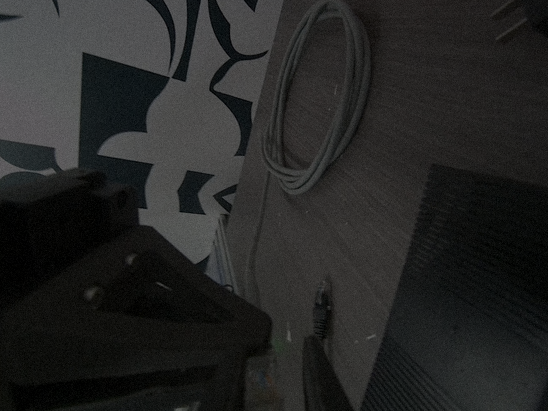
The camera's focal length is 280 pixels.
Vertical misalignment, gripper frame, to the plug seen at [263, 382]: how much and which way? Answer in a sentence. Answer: To bring the jaws onto the plug seen at [263, 382] vertically in the wrist view, the gripper should travel 0.7 cm down.
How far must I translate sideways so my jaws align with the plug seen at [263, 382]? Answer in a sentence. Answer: For the fingers to line up with the plug seen at [263, 382], the hand should shift 0.4 cm left.
